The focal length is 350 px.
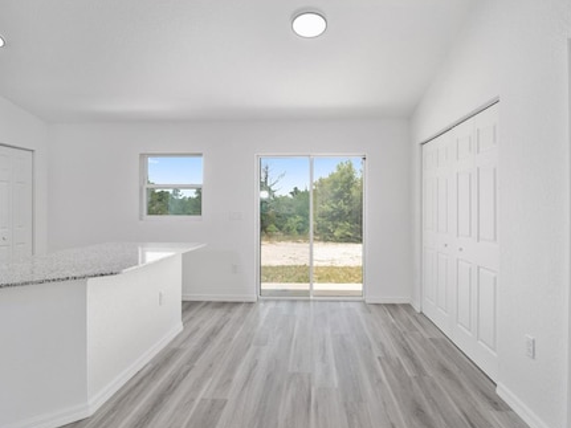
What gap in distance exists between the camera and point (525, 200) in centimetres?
211

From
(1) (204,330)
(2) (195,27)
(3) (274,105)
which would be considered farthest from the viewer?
(3) (274,105)

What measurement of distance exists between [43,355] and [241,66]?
294 cm

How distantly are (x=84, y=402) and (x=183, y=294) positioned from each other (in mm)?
2855

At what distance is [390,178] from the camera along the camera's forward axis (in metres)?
4.74

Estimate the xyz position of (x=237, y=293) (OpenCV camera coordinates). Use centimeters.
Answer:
(-65, 110, 491)

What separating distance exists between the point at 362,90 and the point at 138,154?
10.4 ft

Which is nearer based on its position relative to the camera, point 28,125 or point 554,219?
point 554,219

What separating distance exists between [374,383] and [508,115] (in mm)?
2054

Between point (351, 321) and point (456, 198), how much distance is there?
1749 millimetres

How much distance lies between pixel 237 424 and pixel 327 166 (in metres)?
3.55

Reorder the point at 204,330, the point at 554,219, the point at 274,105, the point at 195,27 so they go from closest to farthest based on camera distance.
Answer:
1. the point at 554,219
2. the point at 195,27
3. the point at 204,330
4. the point at 274,105

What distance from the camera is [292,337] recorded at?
3.48 metres

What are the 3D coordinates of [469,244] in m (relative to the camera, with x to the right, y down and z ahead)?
(1.60, 0.27, 3.02)

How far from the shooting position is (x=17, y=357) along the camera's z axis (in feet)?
6.49

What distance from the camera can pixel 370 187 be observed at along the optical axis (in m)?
4.75

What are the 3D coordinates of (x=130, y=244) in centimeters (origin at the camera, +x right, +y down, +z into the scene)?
(-152, 30, 354)

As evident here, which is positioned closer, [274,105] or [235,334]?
[235,334]

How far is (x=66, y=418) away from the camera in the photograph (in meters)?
2.09

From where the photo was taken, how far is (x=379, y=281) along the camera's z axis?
473cm

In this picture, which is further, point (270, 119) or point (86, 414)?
point (270, 119)

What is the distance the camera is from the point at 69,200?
512 cm

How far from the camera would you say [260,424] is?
204 centimetres
